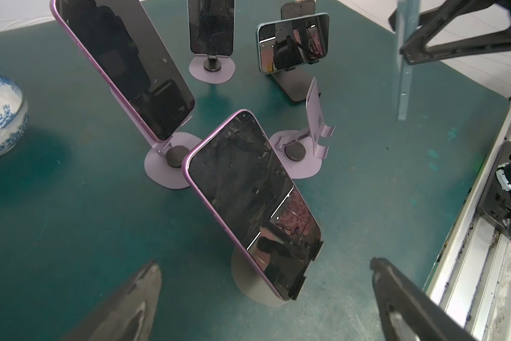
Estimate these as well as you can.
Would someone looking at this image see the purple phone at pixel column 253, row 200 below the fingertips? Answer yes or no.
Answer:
No.
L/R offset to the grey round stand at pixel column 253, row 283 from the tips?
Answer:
1.1 centimeters left, roughly.
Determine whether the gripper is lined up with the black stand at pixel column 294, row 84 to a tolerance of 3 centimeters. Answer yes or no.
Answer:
No.
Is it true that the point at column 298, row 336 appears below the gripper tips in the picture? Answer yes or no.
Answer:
Yes.
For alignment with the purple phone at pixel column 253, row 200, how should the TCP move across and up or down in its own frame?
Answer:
The gripper should go 0.8 centimeters left and 3.2 centimeters down.
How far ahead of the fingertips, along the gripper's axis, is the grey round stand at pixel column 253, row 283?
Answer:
9.9 centimeters forward.
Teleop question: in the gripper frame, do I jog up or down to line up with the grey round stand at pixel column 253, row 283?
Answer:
You'd move down.
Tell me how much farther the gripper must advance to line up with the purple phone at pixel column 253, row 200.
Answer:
That'd be 8.1 centimeters.
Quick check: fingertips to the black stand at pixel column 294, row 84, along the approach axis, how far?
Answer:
About 37.7 centimeters along the axis.
